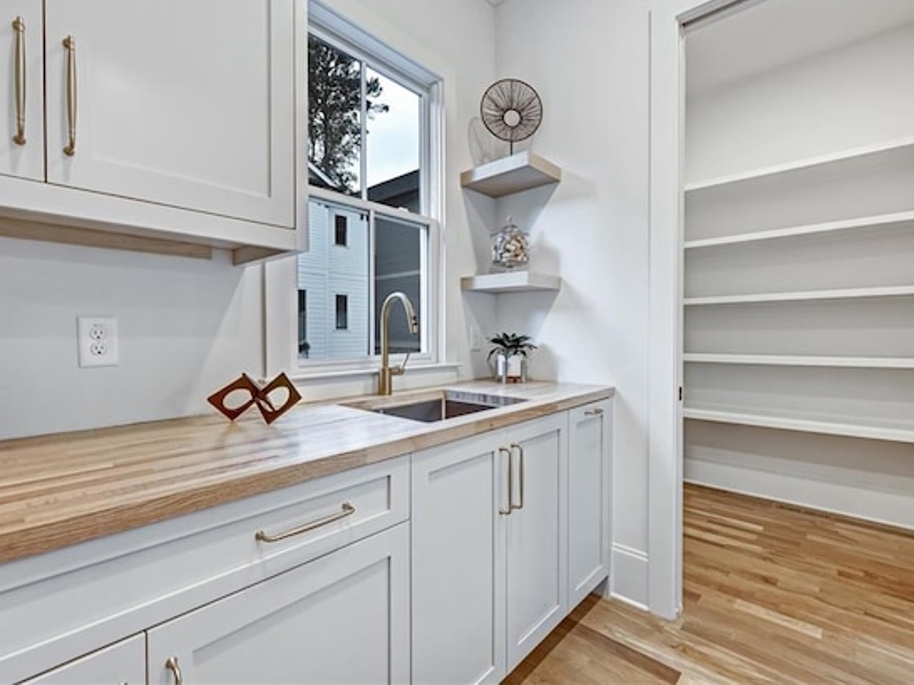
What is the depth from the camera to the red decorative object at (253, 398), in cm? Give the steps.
Edges: (206, 398), (301, 398)
True span across the line of sight ≈ 26.5 cm
Span in the image = 301 - 206 = 95 px
Focal length ≈ 450 px
Depth = focal length × true span / span in the image = 450 × 26.5 / 95 = 125.5 cm
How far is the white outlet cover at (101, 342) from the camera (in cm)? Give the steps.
Edges: (98, 316), (98, 367)
True span across the line of sight ≈ 12.7 cm
Span in the image = 367 - 316 = 51 px
Depth = focal length × true span / span in the image = 450 × 12.7 / 51 = 112.1 cm
